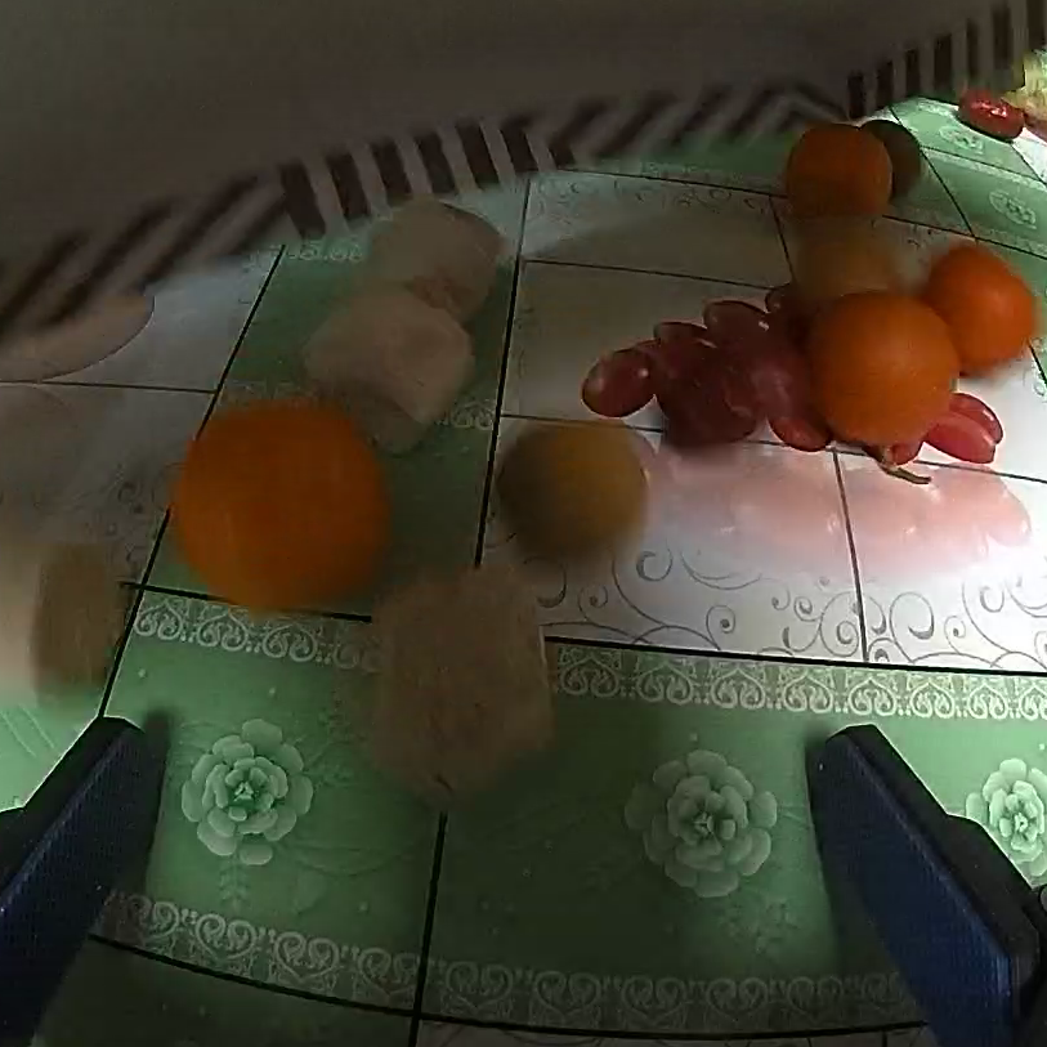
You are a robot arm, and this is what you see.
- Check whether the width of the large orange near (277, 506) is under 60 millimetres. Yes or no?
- Yes
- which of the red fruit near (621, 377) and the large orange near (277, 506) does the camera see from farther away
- The more distant is the red fruit.
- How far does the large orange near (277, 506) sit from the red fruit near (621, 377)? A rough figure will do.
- Straight line: 3 inches.
